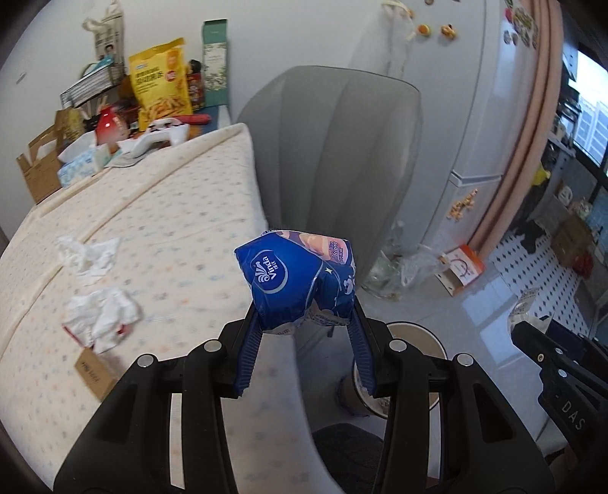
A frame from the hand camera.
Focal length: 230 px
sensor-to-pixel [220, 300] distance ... 8 inches
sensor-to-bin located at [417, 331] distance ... 20 inches
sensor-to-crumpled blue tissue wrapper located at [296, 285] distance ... 4 inches
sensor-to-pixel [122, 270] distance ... 8 inches
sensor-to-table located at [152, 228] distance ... 10 inches
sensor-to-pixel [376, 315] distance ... 38 inches
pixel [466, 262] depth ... 41 inches
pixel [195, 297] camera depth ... 8 inches
